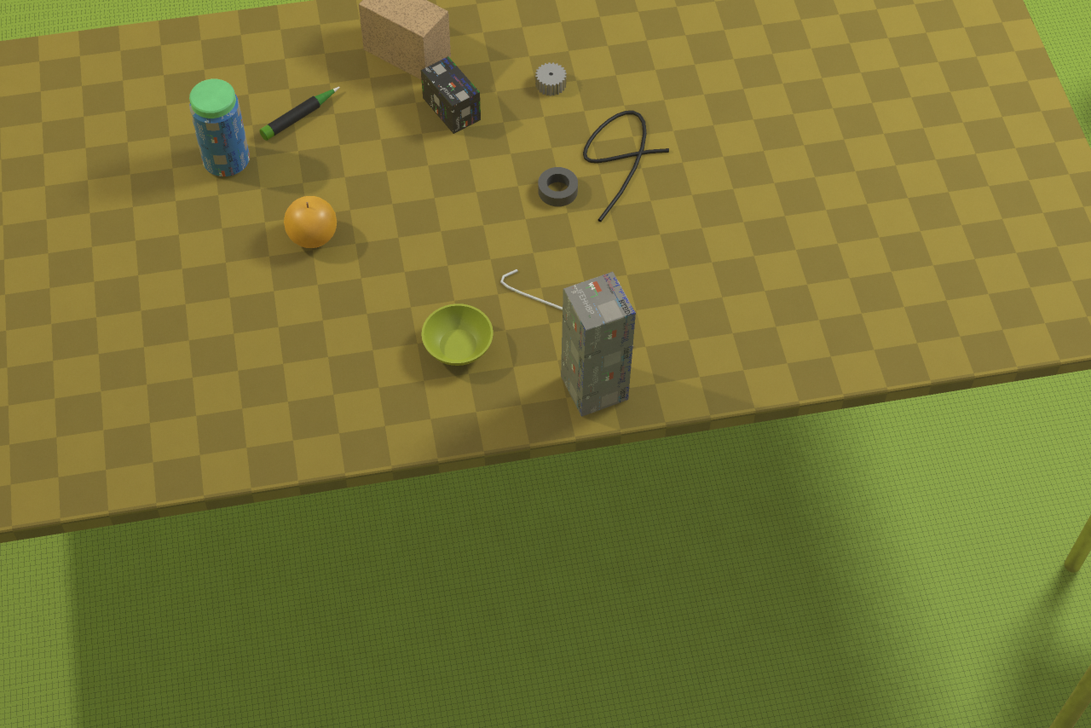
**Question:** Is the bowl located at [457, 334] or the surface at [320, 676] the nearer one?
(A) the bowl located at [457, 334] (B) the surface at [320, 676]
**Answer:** A

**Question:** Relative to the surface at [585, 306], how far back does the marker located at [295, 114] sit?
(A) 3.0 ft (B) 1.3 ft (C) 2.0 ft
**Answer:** B

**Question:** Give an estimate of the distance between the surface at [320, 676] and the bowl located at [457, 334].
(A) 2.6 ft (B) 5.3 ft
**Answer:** A

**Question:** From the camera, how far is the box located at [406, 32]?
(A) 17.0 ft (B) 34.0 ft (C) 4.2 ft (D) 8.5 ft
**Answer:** D

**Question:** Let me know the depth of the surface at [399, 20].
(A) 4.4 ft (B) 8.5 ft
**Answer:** B

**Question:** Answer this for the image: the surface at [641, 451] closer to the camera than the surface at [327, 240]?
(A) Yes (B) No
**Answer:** B

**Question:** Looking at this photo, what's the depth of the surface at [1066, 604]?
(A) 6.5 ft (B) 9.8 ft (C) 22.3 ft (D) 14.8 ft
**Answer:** B

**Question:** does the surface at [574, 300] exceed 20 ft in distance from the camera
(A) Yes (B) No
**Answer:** B

